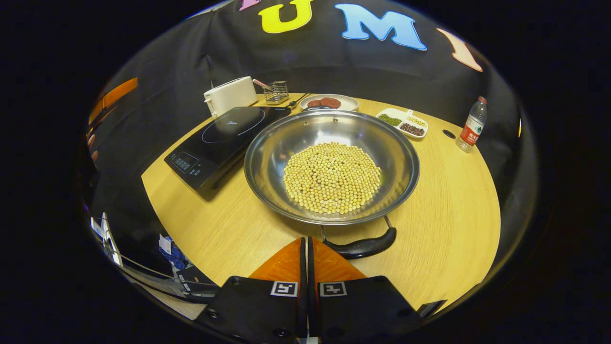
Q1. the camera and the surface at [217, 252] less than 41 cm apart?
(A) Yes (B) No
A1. (A) Yes

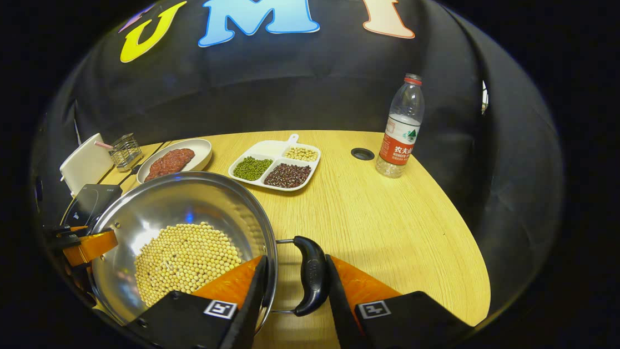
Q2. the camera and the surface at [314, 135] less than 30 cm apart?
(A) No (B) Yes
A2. (A) No

